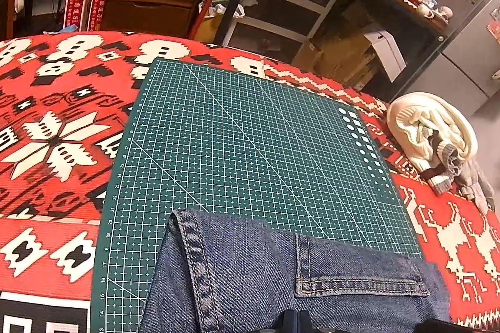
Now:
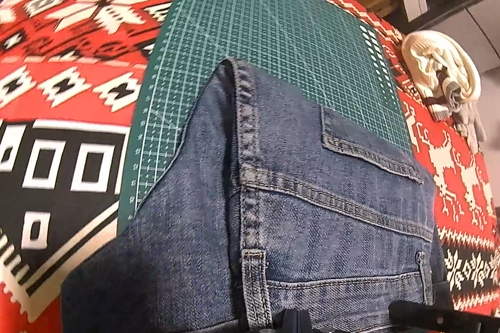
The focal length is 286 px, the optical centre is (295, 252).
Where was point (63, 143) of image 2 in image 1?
[29, 319]
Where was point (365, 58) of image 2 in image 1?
[350, 147]
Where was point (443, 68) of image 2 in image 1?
[434, 132]
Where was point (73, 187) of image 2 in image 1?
out of view
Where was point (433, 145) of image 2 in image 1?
[441, 225]
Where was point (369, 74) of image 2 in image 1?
[356, 166]
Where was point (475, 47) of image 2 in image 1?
[459, 90]
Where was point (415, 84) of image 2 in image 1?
[409, 159]
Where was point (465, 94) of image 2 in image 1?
[463, 155]
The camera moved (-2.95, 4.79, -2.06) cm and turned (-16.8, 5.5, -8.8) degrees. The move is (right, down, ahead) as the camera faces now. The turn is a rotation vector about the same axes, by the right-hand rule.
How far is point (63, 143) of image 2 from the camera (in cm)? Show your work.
Same point in image 1: (29, 319)
Lens distortion: too large to triangulate
Estimated depth ≈ 11.5 cm
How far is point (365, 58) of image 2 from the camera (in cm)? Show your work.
Same point in image 1: (350, 147)
Lens distortion: too large to triangulate
Estimated depth ≈ 30.3 cm
